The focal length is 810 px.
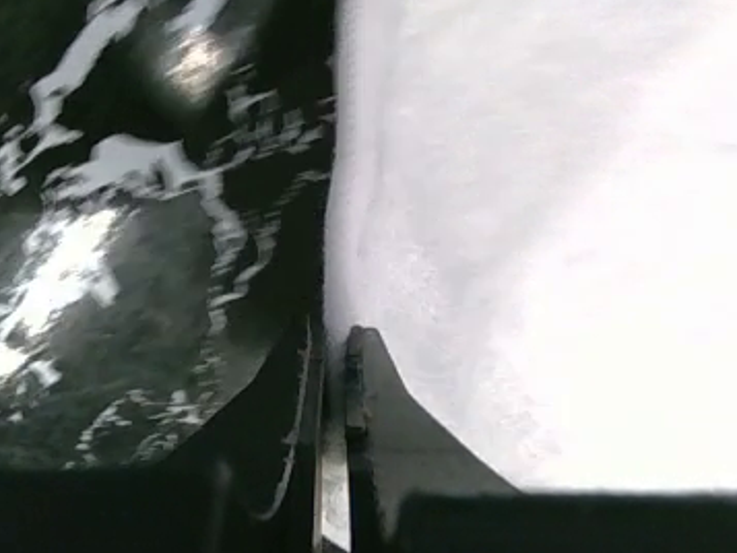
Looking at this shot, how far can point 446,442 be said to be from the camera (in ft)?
0.308

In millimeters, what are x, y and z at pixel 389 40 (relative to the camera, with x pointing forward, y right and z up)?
(197, 5, 59)

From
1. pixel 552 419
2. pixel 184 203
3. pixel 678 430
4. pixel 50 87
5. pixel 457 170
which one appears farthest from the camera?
pixel 678 430

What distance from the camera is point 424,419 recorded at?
0.331 feet

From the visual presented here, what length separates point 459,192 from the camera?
0.754 feet

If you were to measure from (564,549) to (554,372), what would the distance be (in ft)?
0.773

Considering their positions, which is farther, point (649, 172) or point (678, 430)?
point (678, 430)

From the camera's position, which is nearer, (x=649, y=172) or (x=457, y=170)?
(x=457, y=170)

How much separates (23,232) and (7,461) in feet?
0.206

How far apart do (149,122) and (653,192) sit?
160mm

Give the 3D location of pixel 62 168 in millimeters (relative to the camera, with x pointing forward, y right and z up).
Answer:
(176, -68, 24)

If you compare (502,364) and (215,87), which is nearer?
(215,87)

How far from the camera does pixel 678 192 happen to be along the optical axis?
0.851 feet

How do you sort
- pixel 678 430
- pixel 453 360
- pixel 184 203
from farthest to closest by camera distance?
pixel 678 430, pixel 453 360, pixel 184 203

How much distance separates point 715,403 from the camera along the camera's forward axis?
0.983 feet

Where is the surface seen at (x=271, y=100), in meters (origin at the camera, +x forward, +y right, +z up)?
(0.187, -0.023, 0.042)

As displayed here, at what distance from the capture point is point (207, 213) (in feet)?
0.636

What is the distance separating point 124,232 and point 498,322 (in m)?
0.121

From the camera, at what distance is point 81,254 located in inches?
7.34

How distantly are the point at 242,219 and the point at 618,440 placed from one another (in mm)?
168

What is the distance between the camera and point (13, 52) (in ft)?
0.532

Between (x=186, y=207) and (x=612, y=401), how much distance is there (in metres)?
0.169

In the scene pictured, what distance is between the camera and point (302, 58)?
0.610 feet
